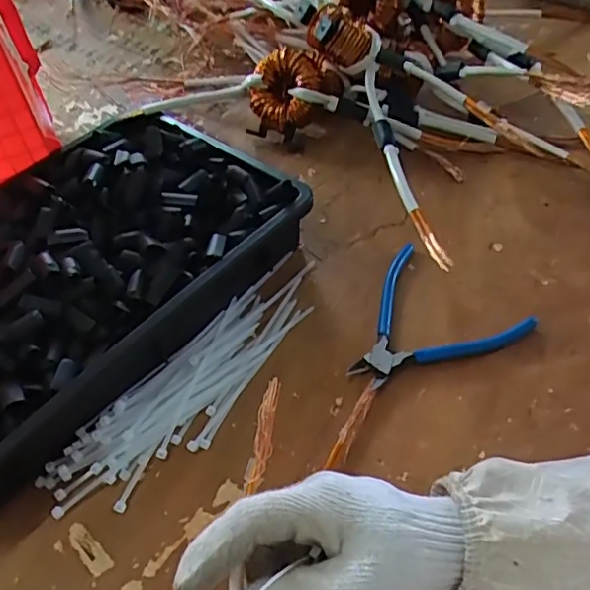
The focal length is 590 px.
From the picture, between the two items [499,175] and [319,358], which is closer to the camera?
[319,358]

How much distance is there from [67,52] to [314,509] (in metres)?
0.759

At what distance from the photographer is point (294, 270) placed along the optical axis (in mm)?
543

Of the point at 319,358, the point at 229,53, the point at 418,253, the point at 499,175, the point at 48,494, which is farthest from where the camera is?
the point at 229,53

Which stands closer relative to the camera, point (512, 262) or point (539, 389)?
point (539, 389)

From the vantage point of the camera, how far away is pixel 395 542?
292 millimetres

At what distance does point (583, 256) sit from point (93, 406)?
1.388 feet

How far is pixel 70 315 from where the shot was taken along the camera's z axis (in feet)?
1.462

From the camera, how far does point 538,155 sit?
23.23 inches

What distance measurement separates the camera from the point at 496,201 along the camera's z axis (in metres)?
0.566

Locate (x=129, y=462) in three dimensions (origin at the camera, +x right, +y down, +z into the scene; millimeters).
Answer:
(-118, 120, 424)

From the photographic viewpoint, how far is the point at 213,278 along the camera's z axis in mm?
457

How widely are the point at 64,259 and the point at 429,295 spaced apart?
0.978 ft

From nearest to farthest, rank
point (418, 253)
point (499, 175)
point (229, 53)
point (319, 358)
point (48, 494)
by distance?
point (48, 494) → point (319, 358) → point (418, 253) → point (499, 175) → point (229, 53)

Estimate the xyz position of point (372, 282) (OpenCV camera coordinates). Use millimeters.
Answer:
(68, -11, 522)

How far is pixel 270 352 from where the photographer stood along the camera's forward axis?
1.558ft

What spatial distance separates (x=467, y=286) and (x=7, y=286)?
36.6 centimetres

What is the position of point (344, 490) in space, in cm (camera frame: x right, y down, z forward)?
(2.5, 10.1, 30.6)

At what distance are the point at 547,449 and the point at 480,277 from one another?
0.504 ft

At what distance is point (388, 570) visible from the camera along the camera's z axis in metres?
0.288

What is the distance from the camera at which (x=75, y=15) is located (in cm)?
88.9

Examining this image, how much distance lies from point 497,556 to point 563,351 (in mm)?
206
